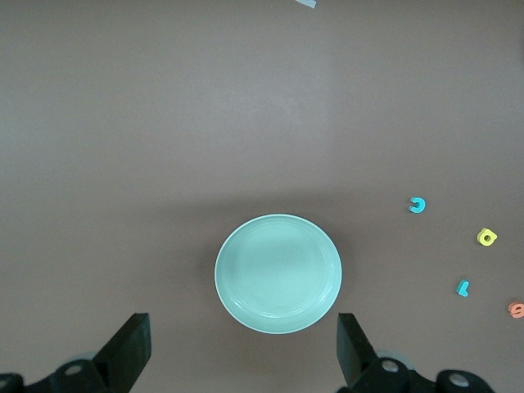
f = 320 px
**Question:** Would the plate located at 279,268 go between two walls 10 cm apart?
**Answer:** no

